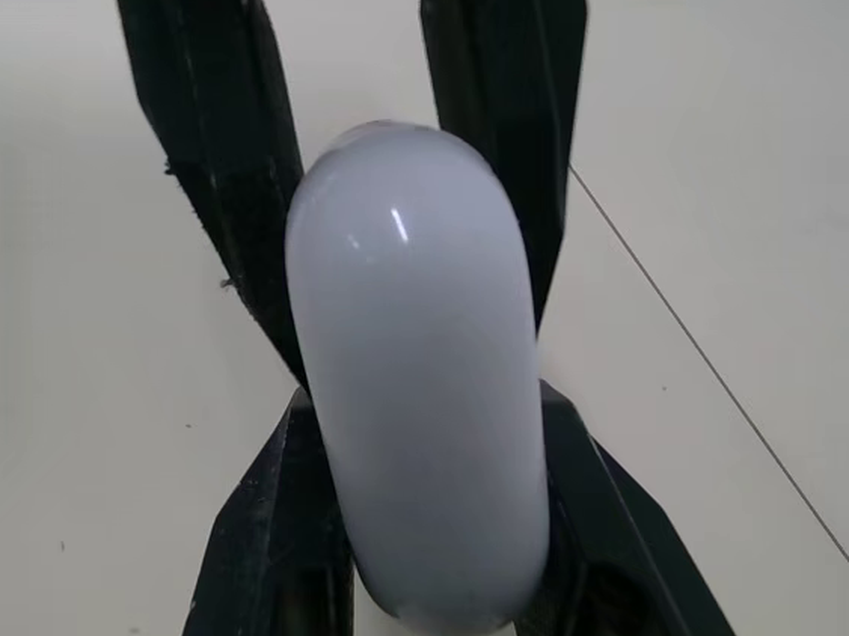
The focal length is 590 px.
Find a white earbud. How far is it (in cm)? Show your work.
Pixel: (407, 262)
Edge pixels: (311, 395), (535, 363)
Size in the image = √((535 - 311)² + (395 - 363)²) = 226 px
Actual size ≈ 2.3 cm
Distance from the camera = focal length × actual size / size in the image = 590 × 2.3 / 226 = 6.0 cm
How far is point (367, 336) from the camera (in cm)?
5.6
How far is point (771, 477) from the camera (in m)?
0.209
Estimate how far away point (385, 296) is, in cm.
5.5
